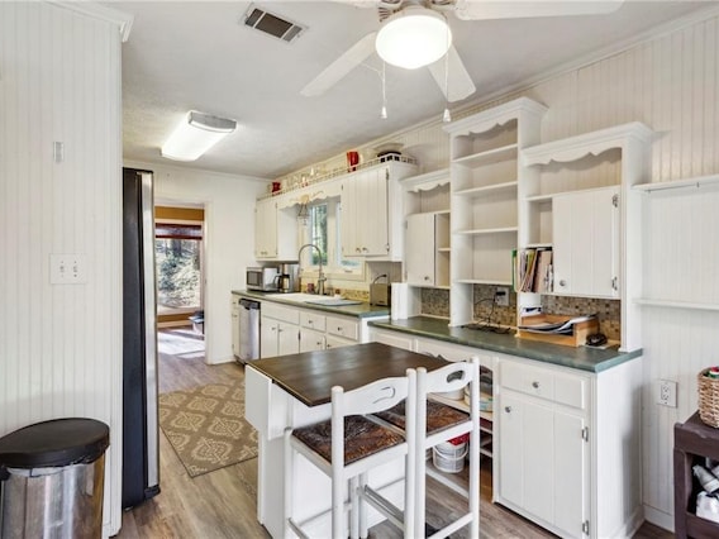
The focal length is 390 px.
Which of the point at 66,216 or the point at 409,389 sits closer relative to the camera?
the point at 409,389

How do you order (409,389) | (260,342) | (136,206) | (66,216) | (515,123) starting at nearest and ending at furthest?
(409,389), (66,216), (136,206), (515,123), (260,342)

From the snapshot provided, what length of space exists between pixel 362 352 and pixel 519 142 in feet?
5.23

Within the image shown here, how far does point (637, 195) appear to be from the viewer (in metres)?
2.06

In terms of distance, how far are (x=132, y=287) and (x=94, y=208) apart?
0.55 metres

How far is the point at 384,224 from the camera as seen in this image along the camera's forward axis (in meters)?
3.36

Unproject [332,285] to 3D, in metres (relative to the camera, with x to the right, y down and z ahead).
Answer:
(-0.32, 0.18, 4.57)

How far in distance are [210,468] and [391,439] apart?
5.33ft

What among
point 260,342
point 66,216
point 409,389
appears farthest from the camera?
point 260,342

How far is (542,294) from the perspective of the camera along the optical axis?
2417 mm

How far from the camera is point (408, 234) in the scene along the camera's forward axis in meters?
3.30

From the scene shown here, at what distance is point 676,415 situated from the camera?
204 cm

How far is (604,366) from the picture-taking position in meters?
1.85

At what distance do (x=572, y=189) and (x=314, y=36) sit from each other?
5.69 ft

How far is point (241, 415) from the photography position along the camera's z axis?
3.43m

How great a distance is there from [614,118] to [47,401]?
3.24 m

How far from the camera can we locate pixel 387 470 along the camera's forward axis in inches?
81.1

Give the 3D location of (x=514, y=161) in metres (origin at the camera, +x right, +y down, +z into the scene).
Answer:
(1.06, -0.74, 2.73)

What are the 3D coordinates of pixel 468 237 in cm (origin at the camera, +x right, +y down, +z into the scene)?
(80, -24, 291)

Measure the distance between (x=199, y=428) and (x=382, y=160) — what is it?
2731mm

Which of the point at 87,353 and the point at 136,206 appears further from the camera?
the point at 136,206

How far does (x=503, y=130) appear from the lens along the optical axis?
2.80 meters
